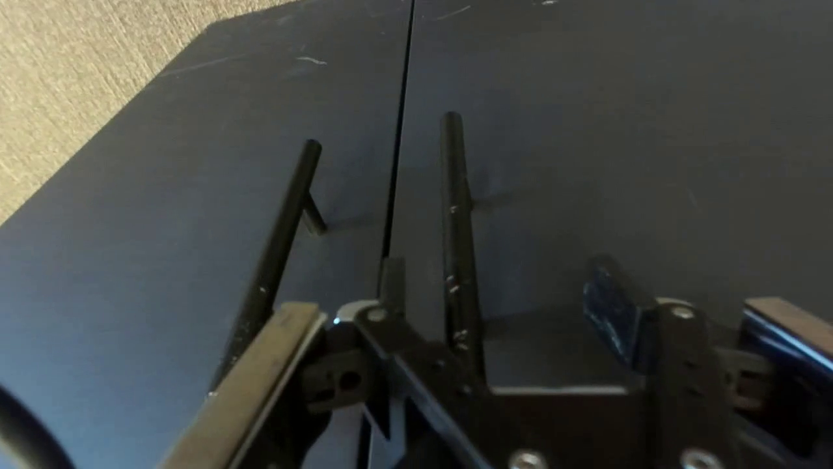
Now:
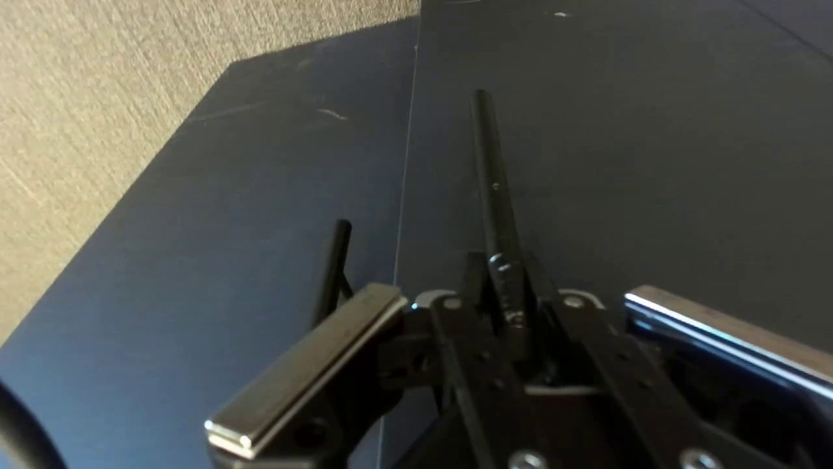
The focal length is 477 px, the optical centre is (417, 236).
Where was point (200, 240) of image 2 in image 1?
[161, 181]
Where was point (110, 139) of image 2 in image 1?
[88, 111]
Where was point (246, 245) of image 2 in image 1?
[211, 183]
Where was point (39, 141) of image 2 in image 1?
[13, 115]
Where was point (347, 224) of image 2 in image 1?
[317, 145]
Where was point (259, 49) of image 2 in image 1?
[241, 13]
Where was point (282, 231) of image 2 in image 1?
[250, 168]
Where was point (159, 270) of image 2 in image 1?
[115, 211]
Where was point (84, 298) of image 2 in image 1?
[31, 242]
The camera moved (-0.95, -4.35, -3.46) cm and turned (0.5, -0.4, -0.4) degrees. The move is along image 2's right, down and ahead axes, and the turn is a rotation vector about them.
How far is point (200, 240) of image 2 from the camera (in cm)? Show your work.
In image 1: (161, 181)
Lens distortion: small
Without the rotation = (161, 181) rotated by (-0.5, 0.4, 0.4) degrees = (166, 184)
Parallax in y = 184 - 240 = -56 px
Pixels from centre = 184 - 236 = -52 px
Depth = (focal length × move down - pixels from centre × move ahead) / parallax = (477 × (-4.35) - (-52) × (-3.46)) / (-56) = (-2074.95 - 179.92) / (-56) = -2254.87 / (-56) = 40.3 cm
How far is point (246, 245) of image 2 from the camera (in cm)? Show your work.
In image 1: (211, 183)
Lens distortion: small
Without the rotation = (211, 183) rotated by (-0.5, 0.4, 0.4) degrees = (215, 186)
Parallax in y = 186 - 245 = -59 px
Pixels from centre = 186 - 236 = -50 px
Depth = (focal length × move down - pixels from centre × move ahead) / parallax = (477 × (-4.35) - (-50) × (-3.46)) / (-59) = (-2074.95 - 173) / (-59) = -2247.95 / (-59) = 38.1 cm
